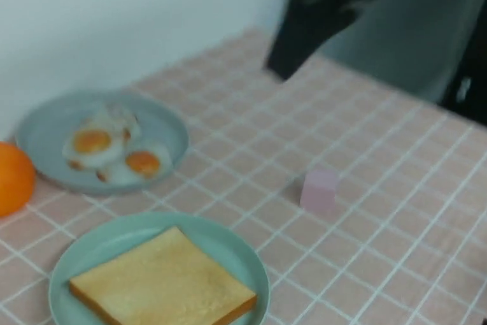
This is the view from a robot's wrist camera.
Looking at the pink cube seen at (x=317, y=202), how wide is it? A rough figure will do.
4 cm
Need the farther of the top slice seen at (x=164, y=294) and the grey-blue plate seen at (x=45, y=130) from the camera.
The grey-blue plate
